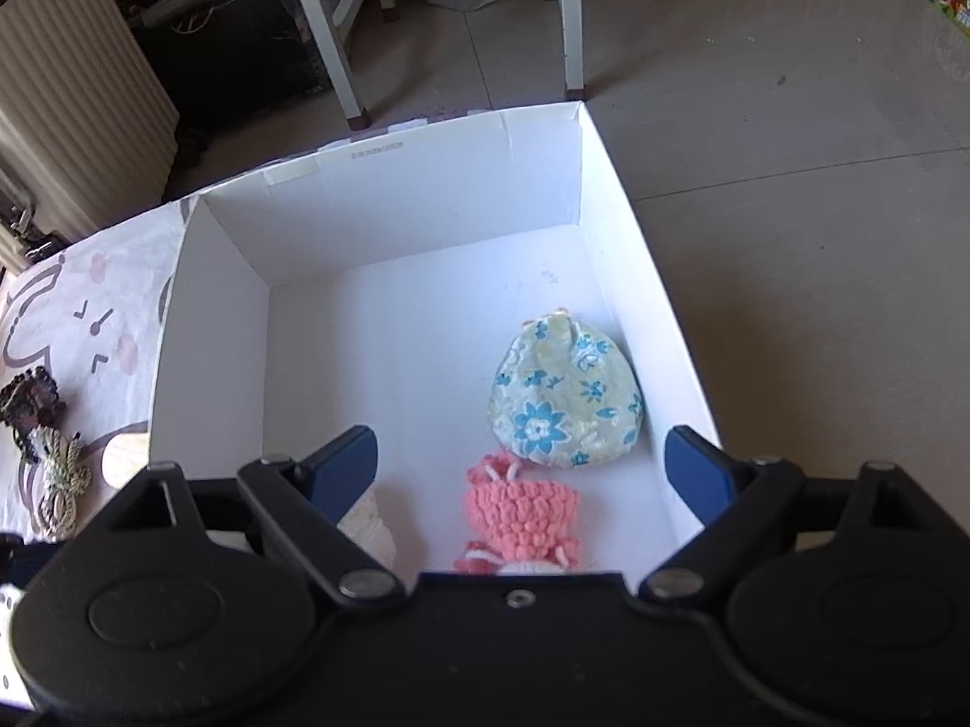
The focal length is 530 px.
- Is the blue floral pouch small enough across to fit a 4 centimeters opening?
a. No
b. Yes
- a
- How far into the scene is the box at pixel 367,283, counting from the camera?
a. 69 centimeters
b. 38 centimeters
- b
